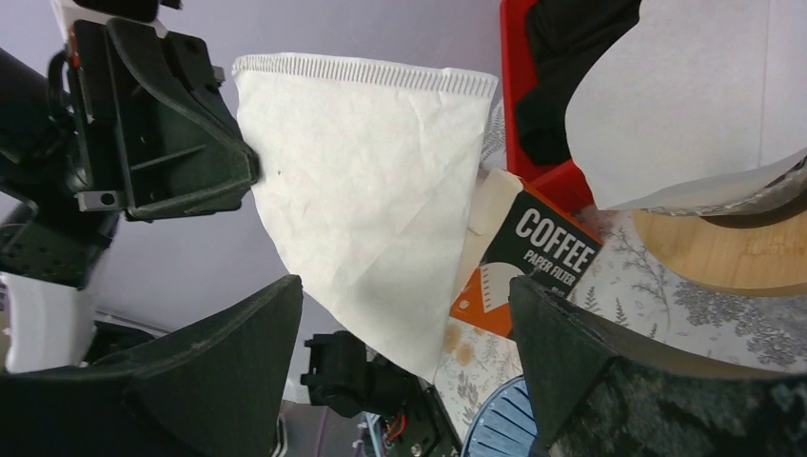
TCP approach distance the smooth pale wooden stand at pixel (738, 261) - 2.8 cm
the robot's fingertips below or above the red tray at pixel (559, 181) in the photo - Below
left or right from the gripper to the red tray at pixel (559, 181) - Right
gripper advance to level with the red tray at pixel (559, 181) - 21.8 cm
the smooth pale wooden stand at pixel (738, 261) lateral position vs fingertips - Right: 15.3 cm
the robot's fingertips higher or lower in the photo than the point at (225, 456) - Higher
